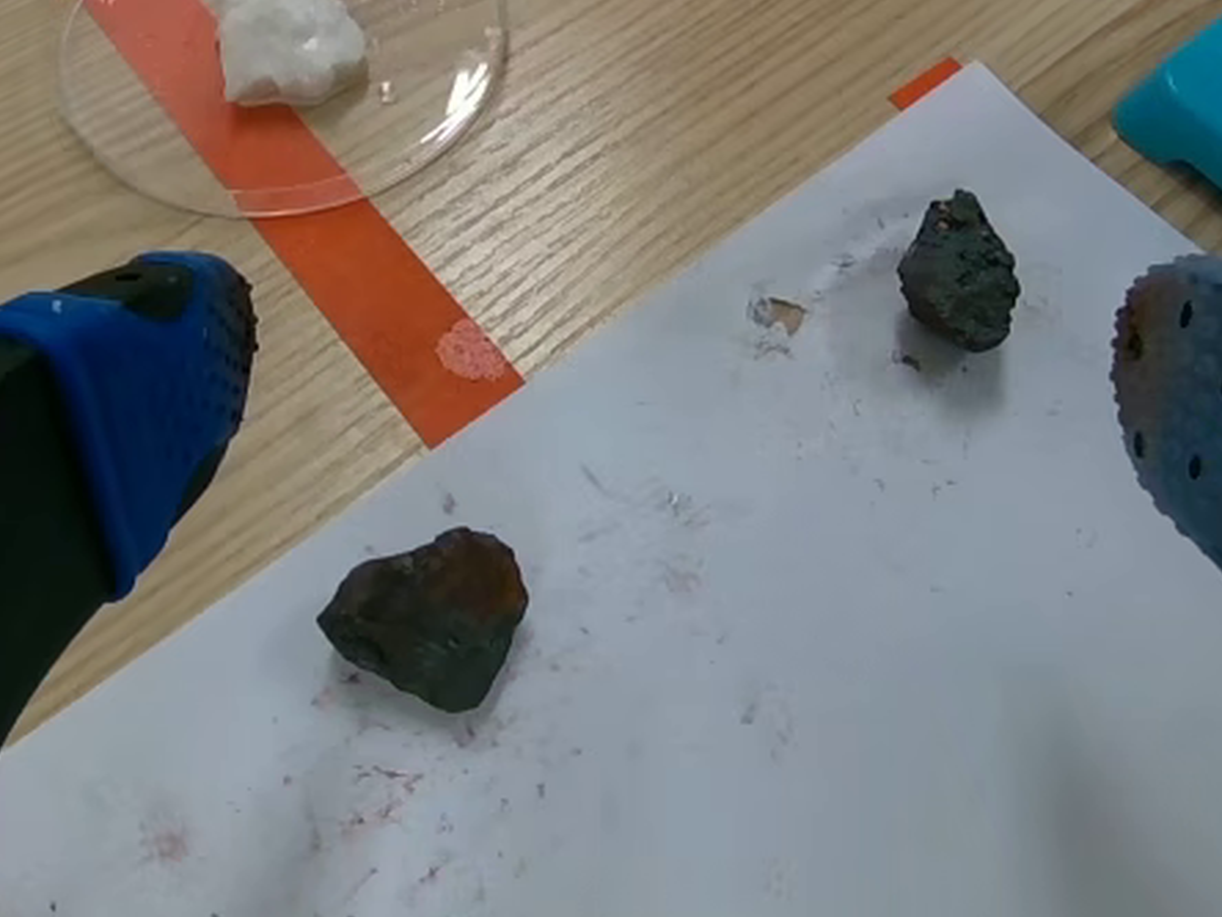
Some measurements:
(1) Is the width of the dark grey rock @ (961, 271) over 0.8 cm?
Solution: Yes.
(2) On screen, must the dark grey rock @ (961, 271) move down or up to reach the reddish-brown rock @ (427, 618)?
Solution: down
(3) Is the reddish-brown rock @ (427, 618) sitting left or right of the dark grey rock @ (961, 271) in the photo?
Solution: left
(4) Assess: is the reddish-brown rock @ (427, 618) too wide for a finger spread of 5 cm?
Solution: No.
